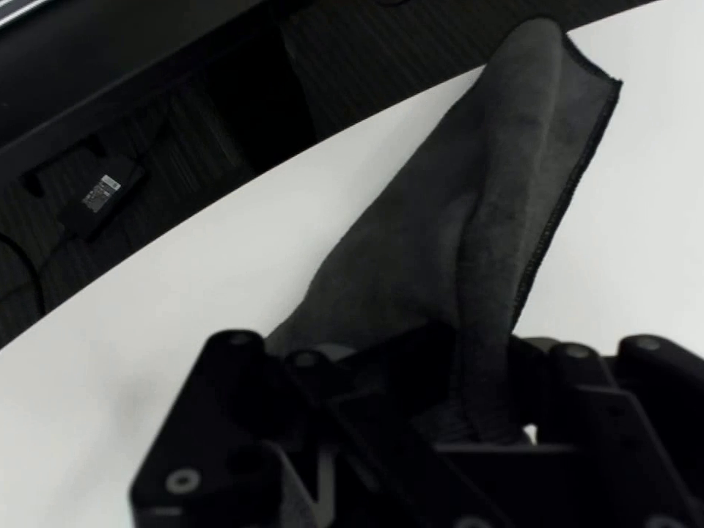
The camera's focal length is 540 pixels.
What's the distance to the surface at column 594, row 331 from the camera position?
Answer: Its depth is about 25.2 cm.
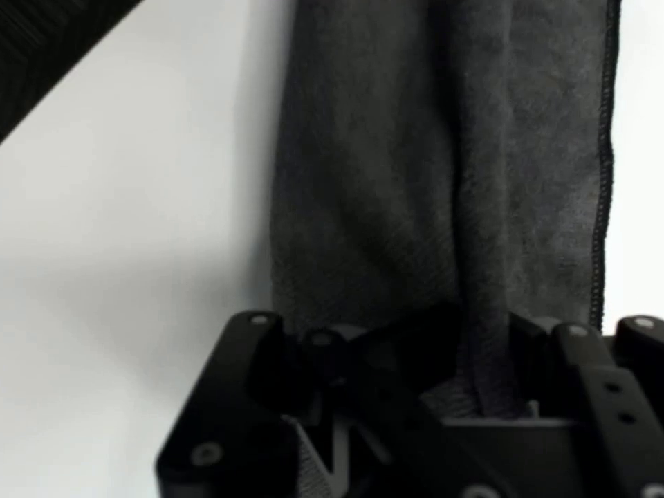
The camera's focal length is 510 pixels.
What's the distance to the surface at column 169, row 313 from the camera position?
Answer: Its depth is about 20.8 cm.
